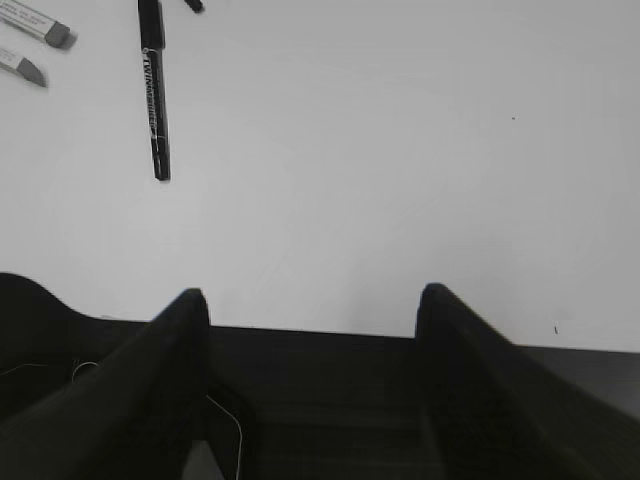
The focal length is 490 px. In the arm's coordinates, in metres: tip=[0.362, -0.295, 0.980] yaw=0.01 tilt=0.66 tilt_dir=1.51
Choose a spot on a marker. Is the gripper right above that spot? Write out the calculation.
Marker: pixel (12, 62)
Where the gripper would land: (296, 331)
Error right in the picture ≈ -0.185 m
Error up in the picture ≈ 0.174 m
Picture right, in the arm's axes = (cos(yaw), sin(yaw)) = (cos(0.01), sin(0.01)) = (1.000, 0.010)
Picture up, in the arm's axes = (-sin(yaw), cos(yaw)) = (-0.010, 1.000)
Move = error right × picture right + error up × picture up = -0.185 × (1.000, 0.010) + 0.174 × (-0.010, 1.000) = (-0.187, 0.172) m
Target = tip + move = (0.362, -0.295) + (-0.187, 0.172) = (0.175, -0.123) m
Length of the move = √((-0.187)² + 0.172²) = 0.254 m
Lined up (within 0.02 m)? 0.254 ≥ 0.02, so no
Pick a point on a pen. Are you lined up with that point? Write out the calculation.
Pen: pixel (152, 39)
Where the gripper would land: (296, 331)
Error right in the picture ≈ -0.099 m
Error up in the picture ≈ 0.200 m
Picture right, in the arm's axes = (cos(yaw), sin(yaw)) = (cos(0.01), sin(0.01)) = (1.000, 0.010)
Picture up, in the arm's axes = (-sin(yaw), cos(yaw)) = (-0.010, 1.000)
Move = error right × picture right + error up × picture up = -0.099 × (1.000, 0.010) + 0.200 × (-0.010, 1.000) = (-0.101, 0.199) m
Target = tip + move = (0.362, -0.295) + (-0.101, 0.199) = (0.261, -0.096) m
Length of the move = √((-0.101)² + 0.199²) = 0.223 m
Lined up (within 0.02 m)? 0.223 ≥ 0.02, so no
